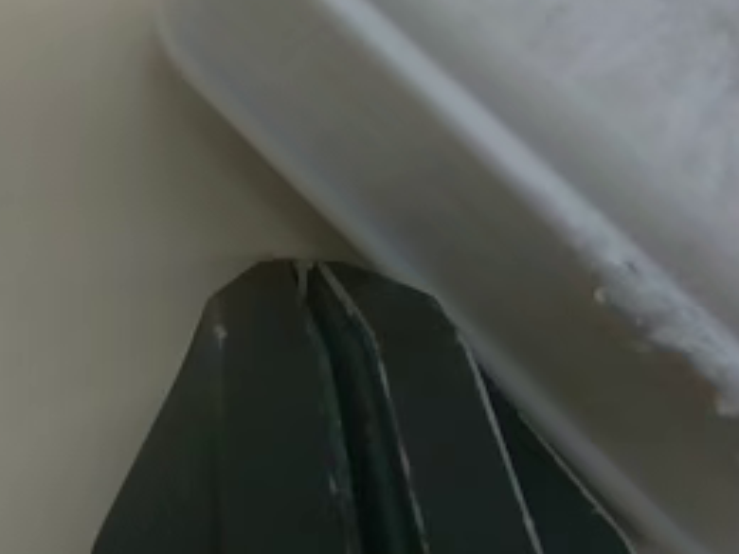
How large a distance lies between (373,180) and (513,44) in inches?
0.64

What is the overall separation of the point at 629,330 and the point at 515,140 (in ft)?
0.048

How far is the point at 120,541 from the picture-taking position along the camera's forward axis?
63 mm

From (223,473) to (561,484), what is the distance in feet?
0.062

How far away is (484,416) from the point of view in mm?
66

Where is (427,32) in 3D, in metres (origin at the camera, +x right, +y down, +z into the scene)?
(0.004, -0.017, 0.080)

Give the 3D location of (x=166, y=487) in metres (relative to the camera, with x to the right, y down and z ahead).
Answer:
(-0.012, 0.012, 0.064)

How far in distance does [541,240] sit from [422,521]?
2.5cm

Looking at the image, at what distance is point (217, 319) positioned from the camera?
0.072 m

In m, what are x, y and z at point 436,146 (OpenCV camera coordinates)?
(0.005, -0.009, 0.081)

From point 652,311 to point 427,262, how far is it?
0.76 inches

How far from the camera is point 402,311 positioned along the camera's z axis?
2.86 inches

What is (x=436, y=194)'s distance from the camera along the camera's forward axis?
84mm

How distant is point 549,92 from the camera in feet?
0.255

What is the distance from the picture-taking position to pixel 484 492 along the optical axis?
64mm

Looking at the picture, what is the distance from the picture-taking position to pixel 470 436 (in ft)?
0.216

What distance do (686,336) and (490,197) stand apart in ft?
0.051

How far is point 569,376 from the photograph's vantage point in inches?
3.33
